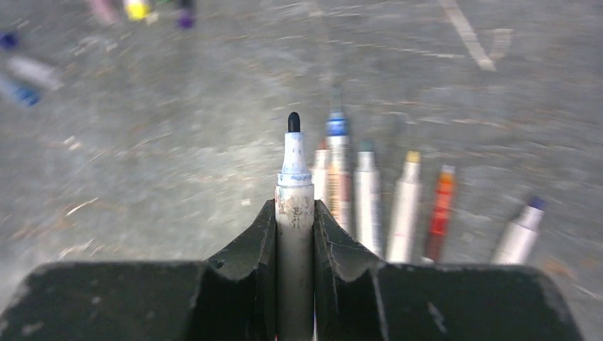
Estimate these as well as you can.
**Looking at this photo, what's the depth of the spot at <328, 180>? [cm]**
21.3 cm

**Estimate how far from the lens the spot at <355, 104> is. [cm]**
20.9 cm

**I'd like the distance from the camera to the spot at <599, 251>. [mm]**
188 mm

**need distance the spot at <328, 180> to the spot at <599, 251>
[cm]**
17.2 cm

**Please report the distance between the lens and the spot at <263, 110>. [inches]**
8.8 in

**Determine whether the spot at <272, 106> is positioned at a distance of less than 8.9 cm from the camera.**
nope

